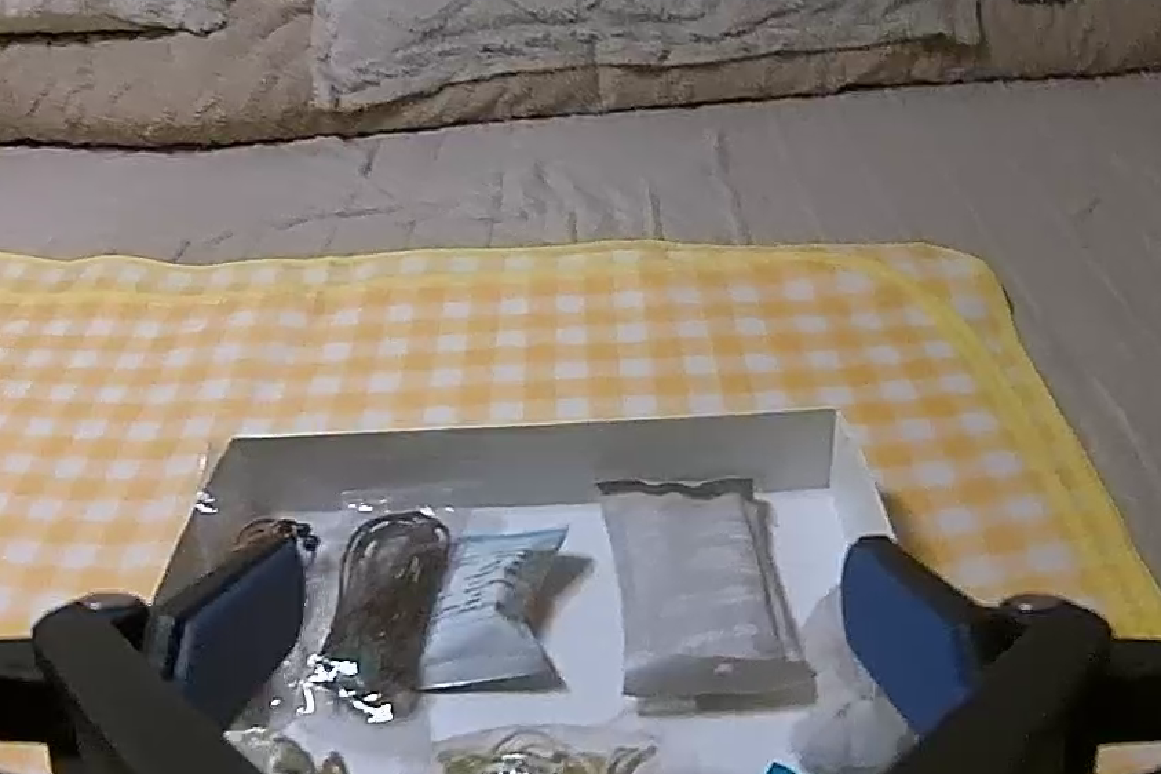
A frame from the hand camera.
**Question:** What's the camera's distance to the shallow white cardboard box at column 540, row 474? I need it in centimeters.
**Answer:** 51.3 centimeters.

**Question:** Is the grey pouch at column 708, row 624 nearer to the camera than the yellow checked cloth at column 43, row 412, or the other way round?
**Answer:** The grey pouch.

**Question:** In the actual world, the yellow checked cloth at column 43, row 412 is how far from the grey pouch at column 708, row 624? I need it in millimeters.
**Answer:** 464 millimeters.

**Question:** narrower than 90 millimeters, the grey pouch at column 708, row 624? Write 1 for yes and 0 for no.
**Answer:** 1

